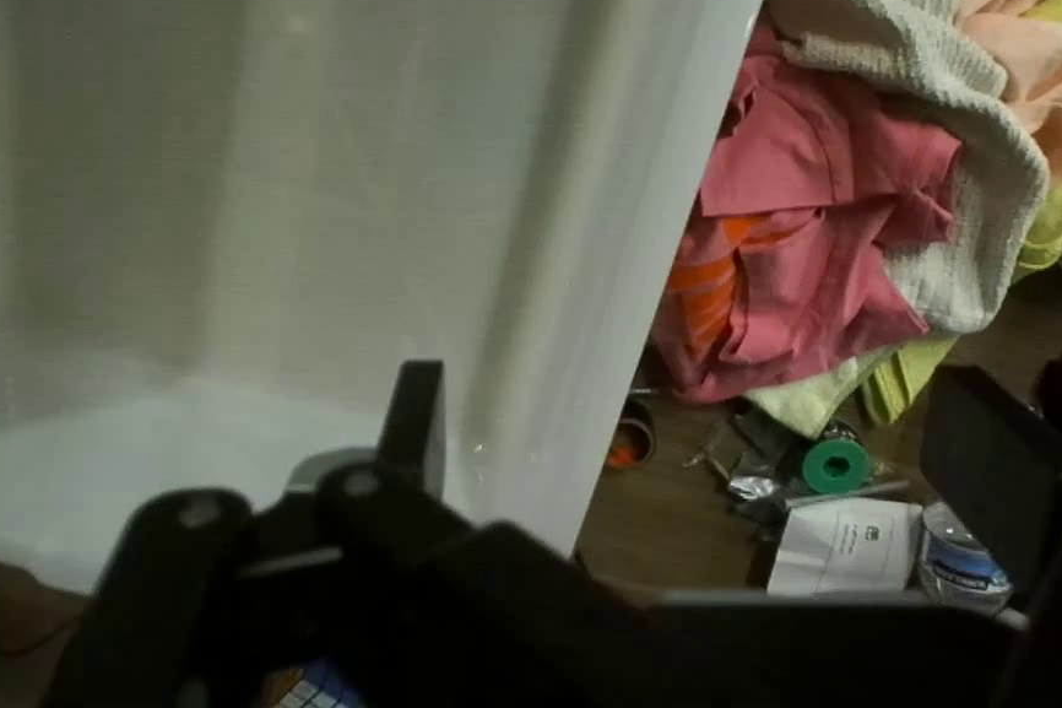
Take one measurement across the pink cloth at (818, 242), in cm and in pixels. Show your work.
Actual size ≈ 20.3 cm
Opposite edges: (770, 384), (870, 90)
Size in the image = √((870 - 770)² + (384 - 90)²) = 311 px
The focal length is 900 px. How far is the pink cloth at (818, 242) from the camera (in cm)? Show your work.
Distance = focal length × actual size / size in the image = 900 × 20.3 / 311 = 58.7 cm
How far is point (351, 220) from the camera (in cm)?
35.0
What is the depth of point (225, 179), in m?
0.347
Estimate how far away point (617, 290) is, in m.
0.253
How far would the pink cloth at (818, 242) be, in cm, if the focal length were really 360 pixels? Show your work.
Distance = focal length × actual size / size in the image = 360 × 20.3 / 311 = 23.5 cm
